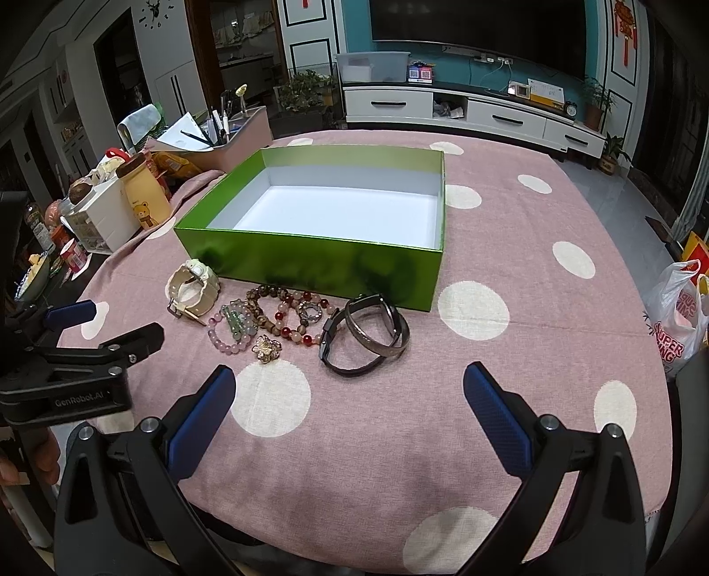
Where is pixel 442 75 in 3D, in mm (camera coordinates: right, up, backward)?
(683, 1573, -1486)

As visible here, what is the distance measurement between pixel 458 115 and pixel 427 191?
5.498ft

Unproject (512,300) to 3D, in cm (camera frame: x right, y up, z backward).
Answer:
(16.3, -1.3, -24.0)

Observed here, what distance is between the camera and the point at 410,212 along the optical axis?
1.109 feet

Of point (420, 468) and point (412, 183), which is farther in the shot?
point (412, 183)

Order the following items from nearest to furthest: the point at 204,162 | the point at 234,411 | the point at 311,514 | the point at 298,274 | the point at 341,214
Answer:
the point at 311,514
the point at 234,411
the point at 298,274
the point at 341,214
the point at 204,162

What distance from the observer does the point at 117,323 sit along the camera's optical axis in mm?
264

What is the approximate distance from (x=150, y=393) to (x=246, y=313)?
13.6 centimetres

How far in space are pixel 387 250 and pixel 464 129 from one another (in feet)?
6.12

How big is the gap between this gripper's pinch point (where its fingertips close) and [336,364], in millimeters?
94

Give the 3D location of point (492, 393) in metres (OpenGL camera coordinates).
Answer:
(0.050, -0.037, -0.082)

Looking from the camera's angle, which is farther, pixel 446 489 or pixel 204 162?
pixel 204 162

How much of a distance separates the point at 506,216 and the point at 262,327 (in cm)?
34.1

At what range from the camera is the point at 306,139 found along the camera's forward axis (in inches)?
22.15

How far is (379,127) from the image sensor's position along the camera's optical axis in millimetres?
1686

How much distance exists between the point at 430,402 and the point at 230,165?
552 millimetres

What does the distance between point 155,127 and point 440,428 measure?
852mm

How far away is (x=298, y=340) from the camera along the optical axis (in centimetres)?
22.7

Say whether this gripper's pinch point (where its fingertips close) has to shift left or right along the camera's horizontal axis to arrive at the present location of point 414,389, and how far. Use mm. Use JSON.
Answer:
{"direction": "right", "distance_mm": 48}

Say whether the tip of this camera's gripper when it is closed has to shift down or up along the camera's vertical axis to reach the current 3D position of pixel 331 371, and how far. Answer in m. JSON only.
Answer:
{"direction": "down", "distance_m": 0.031}

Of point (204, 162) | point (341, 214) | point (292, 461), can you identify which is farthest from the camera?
point (204, 162)

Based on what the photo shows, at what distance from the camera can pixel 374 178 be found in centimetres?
36.7

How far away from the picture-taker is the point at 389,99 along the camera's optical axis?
1.49 meters

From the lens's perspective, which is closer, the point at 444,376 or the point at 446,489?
the point at 446,489

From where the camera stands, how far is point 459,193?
1.211 ft

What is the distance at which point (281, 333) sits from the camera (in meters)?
0.23

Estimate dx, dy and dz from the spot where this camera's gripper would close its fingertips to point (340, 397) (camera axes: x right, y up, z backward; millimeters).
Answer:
(-9, -48, -70)
